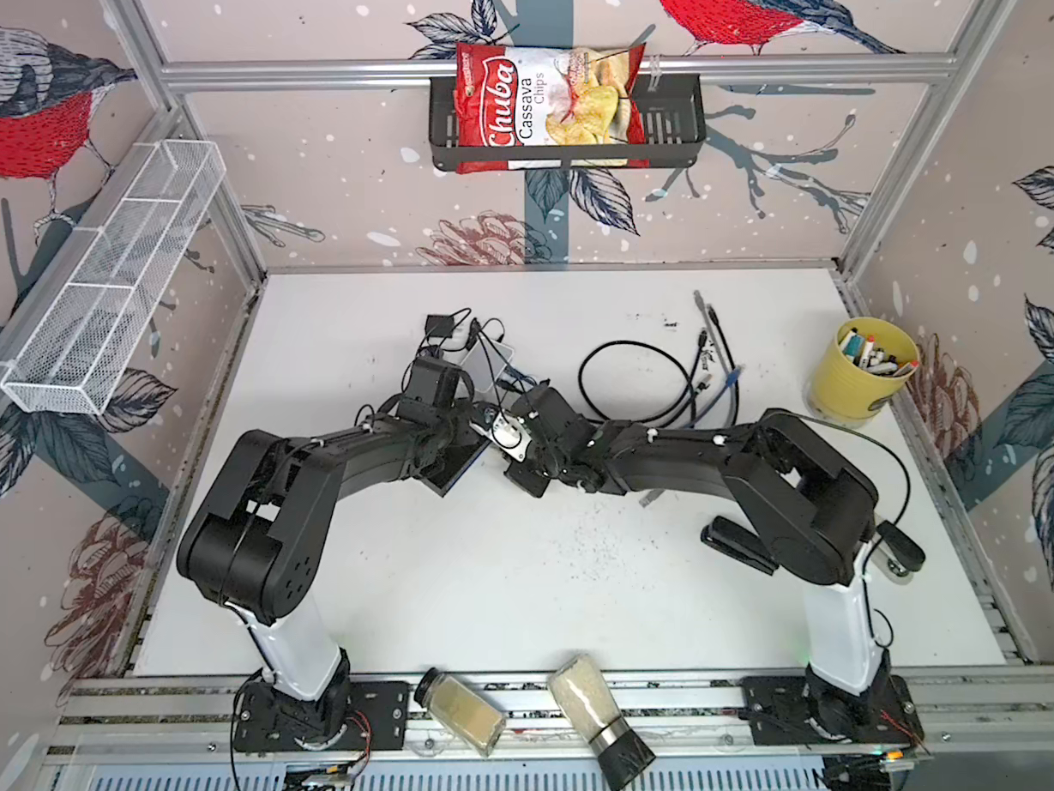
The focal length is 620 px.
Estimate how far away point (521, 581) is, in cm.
85.8
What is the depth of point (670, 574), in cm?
85.7
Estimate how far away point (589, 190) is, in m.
1.183
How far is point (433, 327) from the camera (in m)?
1.117
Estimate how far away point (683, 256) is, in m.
1.287
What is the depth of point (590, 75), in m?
0.886
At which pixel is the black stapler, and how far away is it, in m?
(731, 539), 0.856 m
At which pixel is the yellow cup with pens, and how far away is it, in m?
(867, 361), 0.940 m
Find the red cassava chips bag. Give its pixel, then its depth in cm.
(519, 108), 91.3 cm
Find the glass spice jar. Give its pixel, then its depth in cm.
(474, 719), 70.8 cm
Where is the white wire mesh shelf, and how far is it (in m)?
(103, 304), 0.771 m
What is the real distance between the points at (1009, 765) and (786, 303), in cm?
73.1
